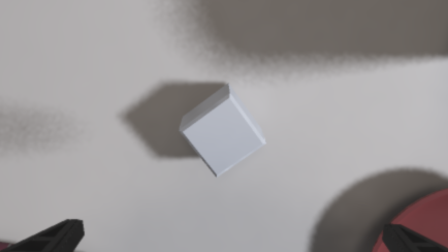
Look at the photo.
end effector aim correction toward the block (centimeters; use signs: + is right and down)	(-0.5, -0.9)
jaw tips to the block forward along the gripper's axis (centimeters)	8.1
